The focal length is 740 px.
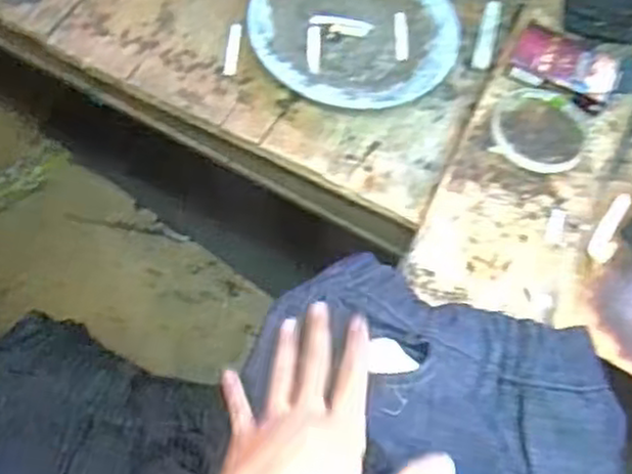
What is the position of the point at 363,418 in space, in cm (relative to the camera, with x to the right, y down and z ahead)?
(2.9, 11.2, 47.0)

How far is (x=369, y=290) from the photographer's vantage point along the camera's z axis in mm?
557

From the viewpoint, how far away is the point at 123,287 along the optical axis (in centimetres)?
136.9

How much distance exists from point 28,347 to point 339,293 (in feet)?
1.633

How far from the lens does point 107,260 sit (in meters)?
1.371

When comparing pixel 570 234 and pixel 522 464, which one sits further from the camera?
pixel 570 234

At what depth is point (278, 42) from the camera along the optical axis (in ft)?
2.211

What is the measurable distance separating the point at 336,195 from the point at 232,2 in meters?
0.224

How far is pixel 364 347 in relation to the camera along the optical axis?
0.507 meters

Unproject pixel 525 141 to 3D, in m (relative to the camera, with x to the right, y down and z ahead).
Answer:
(0.184, -0.085, 0.657)

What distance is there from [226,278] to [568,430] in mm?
958

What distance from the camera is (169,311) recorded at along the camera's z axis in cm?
137.4

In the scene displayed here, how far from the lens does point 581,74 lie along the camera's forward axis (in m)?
0.663

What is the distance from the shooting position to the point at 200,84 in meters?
0.661

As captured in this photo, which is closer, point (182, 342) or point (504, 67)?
point (504, 67)

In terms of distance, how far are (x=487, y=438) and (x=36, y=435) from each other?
56.4 centimetres

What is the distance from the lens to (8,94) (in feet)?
4.916

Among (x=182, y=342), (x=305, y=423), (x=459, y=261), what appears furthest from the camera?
(x=182, y=342)

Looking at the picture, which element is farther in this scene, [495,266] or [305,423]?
[495,266]

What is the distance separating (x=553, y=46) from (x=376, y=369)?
1.168 feet

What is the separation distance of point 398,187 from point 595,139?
0.184 m

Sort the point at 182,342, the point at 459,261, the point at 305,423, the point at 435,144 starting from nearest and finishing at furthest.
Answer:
1. the point at 305,423
2. the point at 459,261
3. the point at 435,144
4. the point at 182,342

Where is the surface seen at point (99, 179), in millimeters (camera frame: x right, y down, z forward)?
(-417, -111, 1401)
